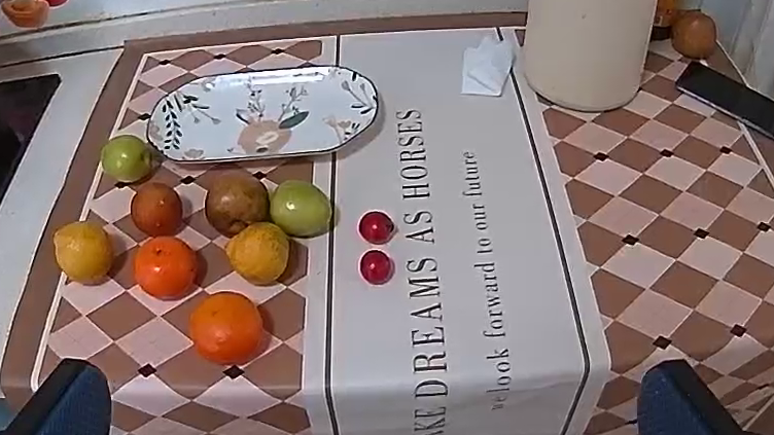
**Question:** In standard image coordinates, where y grows downward, which of the brown fruit at pixel x=237, y=201 or the white tissue at pixel x=489, y=61 has the smaller y value?
**Answer:** the white tissue

**Question:** If the robot must leave behind whichever item appears nearer the bottom of the photo, which of the orange at pixel x=225, y=326 or the brown fruit at pixel x=237, y=201 does it take?
**Answer:** the brown fruit

**Question:** If a push sent the brown fruit at pixel x=237, y=201 sliding away from the white tissue at pixel x=489, y=61, which direction would it head from the camera's viewpoint, right or left?
**Answer:** left

**Question:** To set a cup at the far left of the pair in the image, next to which object should it go, the brown fruit at pixel x=237, y=201 or the white tissue at pixel x=489, y=61?
**Answer:** the brown fruit

**Question:** Suppose a person claims the orange at pixel x=225, y=326 is closer to the lens than the white tissue at pixel x=489, y=61. Is that person wrong or right?
**Answer:** right

